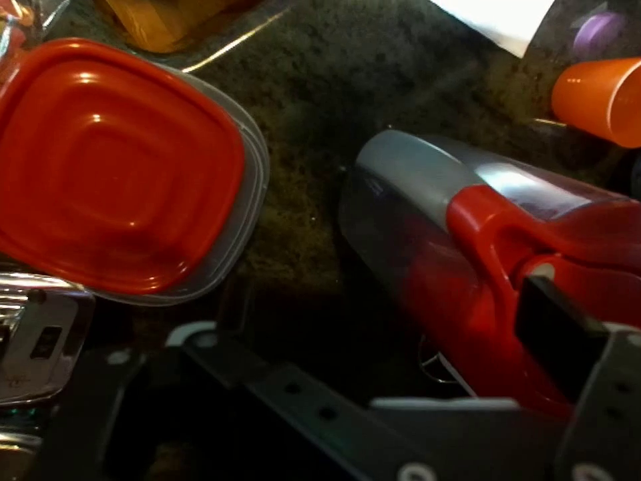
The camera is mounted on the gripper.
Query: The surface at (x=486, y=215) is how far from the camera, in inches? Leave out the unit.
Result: 9.3
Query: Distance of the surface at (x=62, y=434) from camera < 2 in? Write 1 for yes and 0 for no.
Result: 0
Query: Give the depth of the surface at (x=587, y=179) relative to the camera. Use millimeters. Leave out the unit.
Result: 561
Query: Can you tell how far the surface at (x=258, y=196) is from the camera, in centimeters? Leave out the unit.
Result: 35.7
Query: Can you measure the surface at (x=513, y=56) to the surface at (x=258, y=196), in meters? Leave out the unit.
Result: 0.294
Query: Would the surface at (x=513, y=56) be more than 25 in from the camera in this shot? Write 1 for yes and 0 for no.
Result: 0
